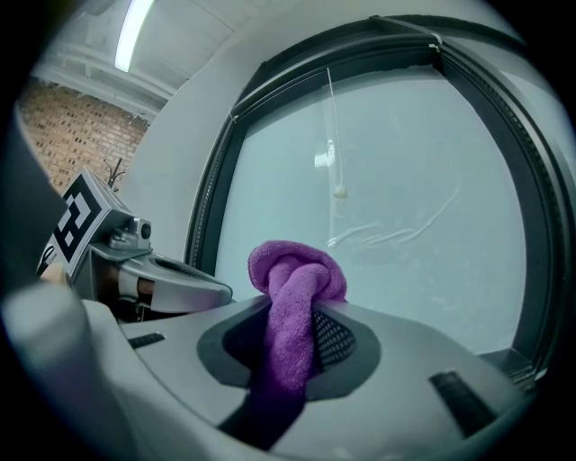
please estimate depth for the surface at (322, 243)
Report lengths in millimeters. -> 248 mm
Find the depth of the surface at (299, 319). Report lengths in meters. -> 0.080 m
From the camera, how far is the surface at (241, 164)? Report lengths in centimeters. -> 49.1 cm
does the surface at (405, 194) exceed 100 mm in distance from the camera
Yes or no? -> Yes
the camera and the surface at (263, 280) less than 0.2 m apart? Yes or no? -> Yes
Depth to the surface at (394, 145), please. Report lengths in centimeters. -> 19.8 cm
